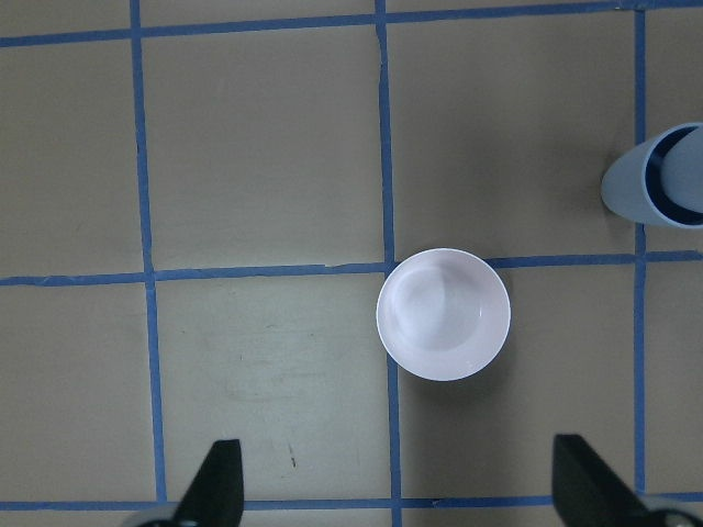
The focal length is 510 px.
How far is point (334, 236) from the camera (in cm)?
50.1
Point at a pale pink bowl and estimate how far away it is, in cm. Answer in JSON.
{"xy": [442, 314], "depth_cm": 49.8}
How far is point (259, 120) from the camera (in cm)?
49.8
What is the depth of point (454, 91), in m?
0.488
